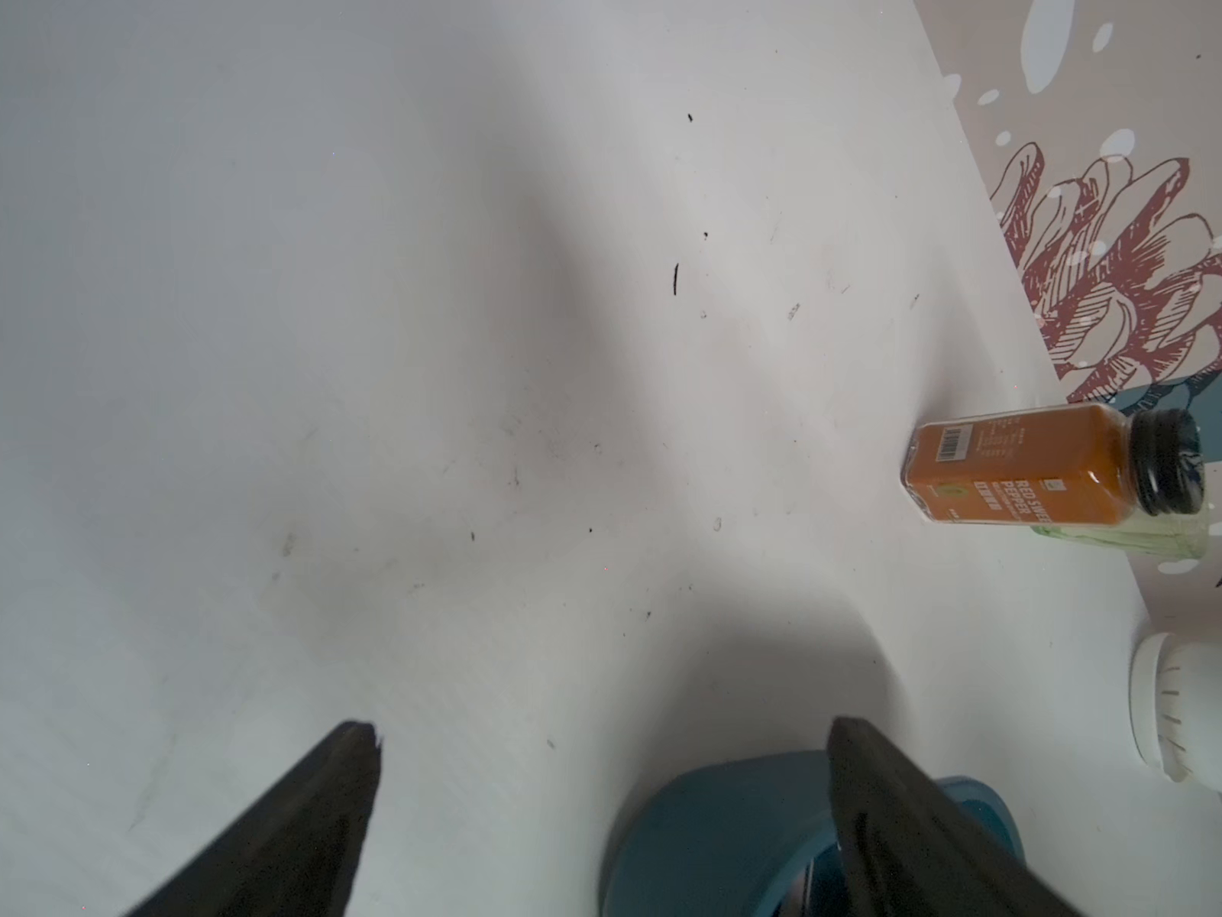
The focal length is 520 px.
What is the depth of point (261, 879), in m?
0.064
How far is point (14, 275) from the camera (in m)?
0.114
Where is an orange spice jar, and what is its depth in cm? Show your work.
Position in the image: (1049, 466)
Opposite edges: (1053, 407), (1053, 523)
Size in the image = 523 - 407 = 116 px
Physical size ≈ 5.2 cm
Depth = focal length × physical size / size in the image = 520 × 5.2 / 116 = 23.3 cm
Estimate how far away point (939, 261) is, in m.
0.340
